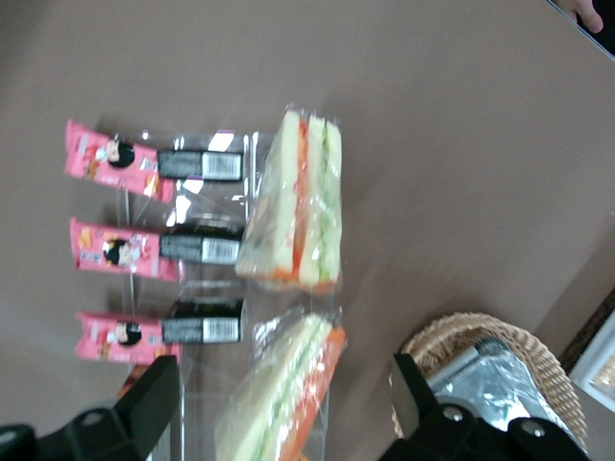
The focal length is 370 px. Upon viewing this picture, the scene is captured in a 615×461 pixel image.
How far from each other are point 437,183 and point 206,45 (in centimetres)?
33.3

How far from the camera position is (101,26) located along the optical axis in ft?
1.38

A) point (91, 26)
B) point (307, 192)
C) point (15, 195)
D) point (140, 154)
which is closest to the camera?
point (307, 192)

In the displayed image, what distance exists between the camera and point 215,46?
1.426ft

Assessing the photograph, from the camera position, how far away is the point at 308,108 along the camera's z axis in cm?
45.5

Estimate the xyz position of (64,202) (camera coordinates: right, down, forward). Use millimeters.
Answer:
(-305, -36, 454)

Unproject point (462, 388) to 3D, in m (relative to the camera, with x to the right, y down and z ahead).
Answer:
(0.186, 0.195, 0.453)

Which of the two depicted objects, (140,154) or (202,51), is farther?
(202,51)

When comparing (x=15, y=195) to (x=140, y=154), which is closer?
(x=140, y=154)

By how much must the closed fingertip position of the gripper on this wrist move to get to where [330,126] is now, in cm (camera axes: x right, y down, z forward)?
(2.5, -14.1, 15.4)

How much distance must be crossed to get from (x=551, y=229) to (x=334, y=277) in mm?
419

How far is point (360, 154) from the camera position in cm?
47.0

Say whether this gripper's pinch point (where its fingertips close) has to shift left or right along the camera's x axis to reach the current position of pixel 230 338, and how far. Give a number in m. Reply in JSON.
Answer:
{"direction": "left", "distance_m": 0.068}

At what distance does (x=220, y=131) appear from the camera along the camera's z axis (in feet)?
1.48

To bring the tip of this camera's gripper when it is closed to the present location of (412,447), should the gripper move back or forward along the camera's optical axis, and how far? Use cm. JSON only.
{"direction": "back", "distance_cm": 7.8}

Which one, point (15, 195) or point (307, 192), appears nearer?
point (307, 192)

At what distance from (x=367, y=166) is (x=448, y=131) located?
0.372 feet

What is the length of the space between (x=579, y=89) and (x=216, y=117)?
467 mm

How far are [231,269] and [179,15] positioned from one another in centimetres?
30.9

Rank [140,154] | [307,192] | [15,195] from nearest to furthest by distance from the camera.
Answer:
[307,192] → [140,154] → [15,195]

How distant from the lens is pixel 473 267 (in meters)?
0.51

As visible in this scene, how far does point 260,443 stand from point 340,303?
10.17 inches

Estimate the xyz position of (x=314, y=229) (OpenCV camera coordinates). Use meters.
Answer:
(0.002, -0.001, 0.242)

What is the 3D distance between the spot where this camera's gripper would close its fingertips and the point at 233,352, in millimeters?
376

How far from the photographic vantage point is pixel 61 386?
496 millimetres

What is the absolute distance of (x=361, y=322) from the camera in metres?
0.51

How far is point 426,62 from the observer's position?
0.46 m
